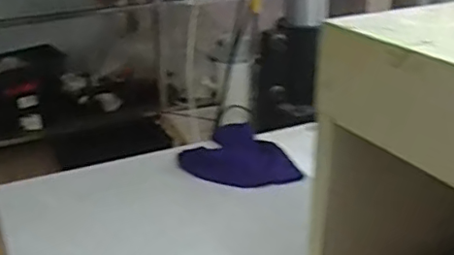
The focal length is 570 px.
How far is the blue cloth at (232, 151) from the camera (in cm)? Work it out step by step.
Edge pixels: (178, 163), (288, 157)
Actual size: about 15.2 cm
Size in pixels = sqrt((288 - 178)^2 + (163 - 157)^2) = 110 px
Depth = focal length * actual size / size in pixels = 570 * 15.2 / 110 = 78.8 cm
